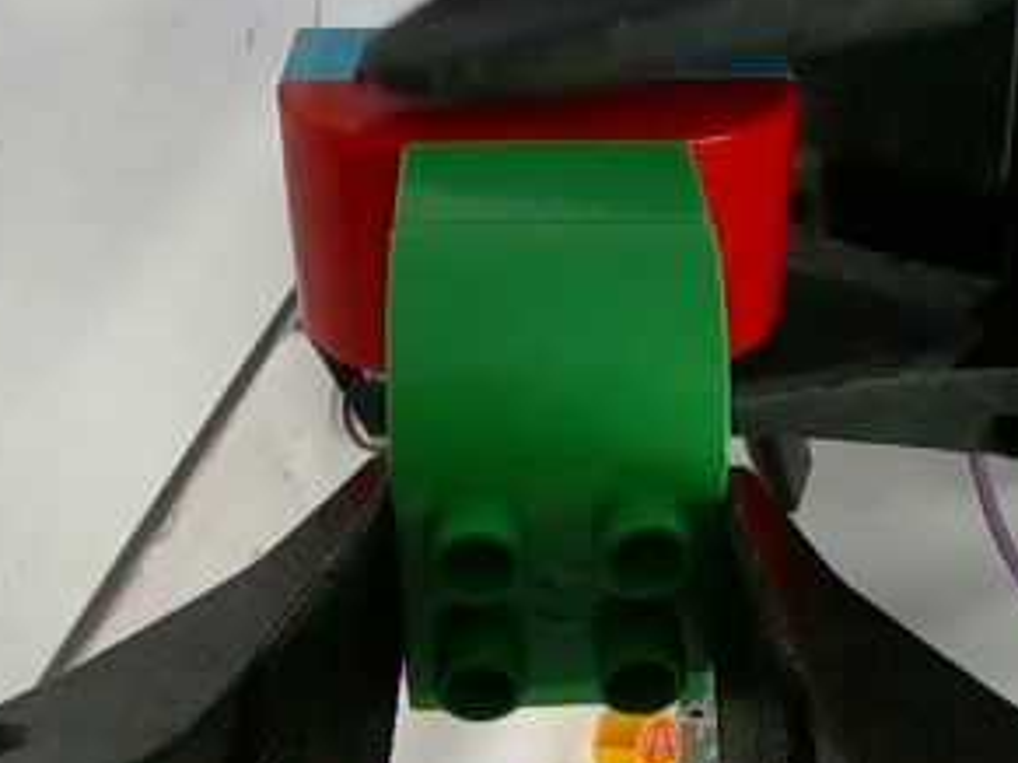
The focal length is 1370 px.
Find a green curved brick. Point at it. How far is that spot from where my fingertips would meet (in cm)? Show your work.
Where the fingertips would meet: pixel (559, 480), depth ≈ 14.9 cm
Green curved brick: pixel (554, 299), depth ≈ 12.9 cm
Ahead = object depth - fingertip depth = 12.9 - 14.9 = -2.0 cm
Right of the fingertips ≈ 0.0 cm
Down from the fingertips ≈ -1.9 cm
Distance = sqrt(ahead^2 + right^2 + down^2) = sqrt((-2.0)^2 + 0.0^2 + (-1.9)^2) = 2.8 cm
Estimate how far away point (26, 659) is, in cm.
45.1
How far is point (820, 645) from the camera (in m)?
0.095
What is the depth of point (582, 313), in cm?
12.8
